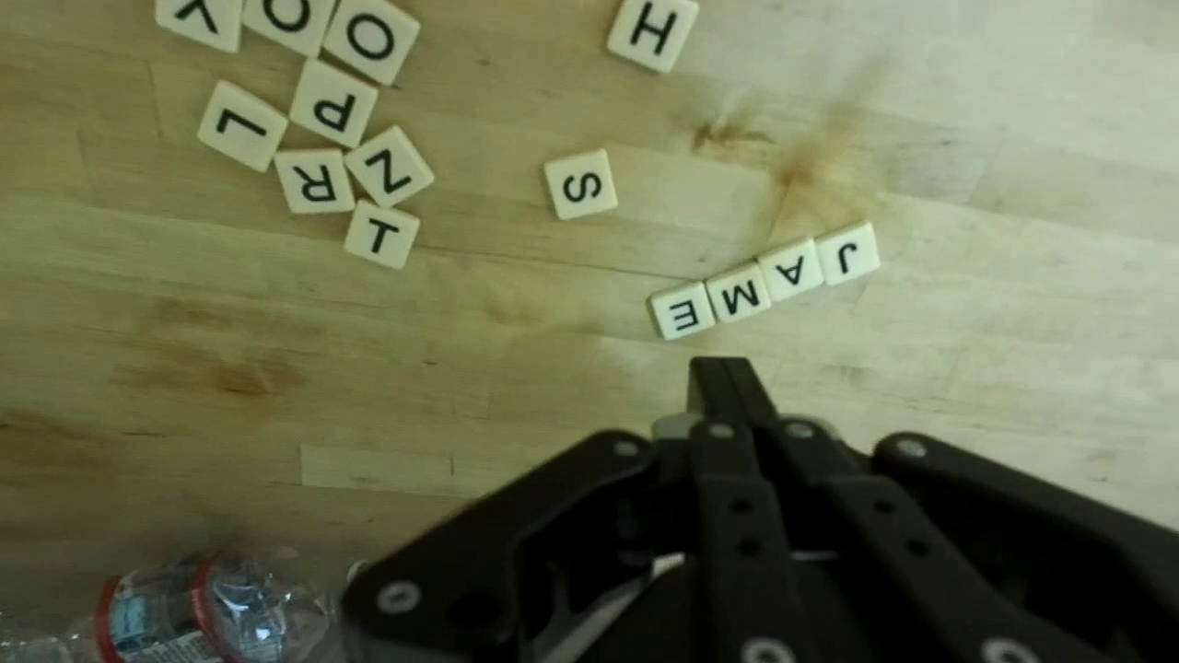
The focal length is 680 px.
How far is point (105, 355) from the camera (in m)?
0.230
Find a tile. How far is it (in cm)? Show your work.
Pixel: (387, 164)
Opposite edges: (369, 140), (409, 196)
Size in pixels = sqrt((409 - 369)^2 + (196 - 140)^2) = 69 px
Physical size ≈ 1.8 cm
Distance = focal length * physical size / size in pixels = 680 * 1.8 / 69 = 17.7 cm
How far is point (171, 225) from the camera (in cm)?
20.2
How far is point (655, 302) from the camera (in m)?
0.227
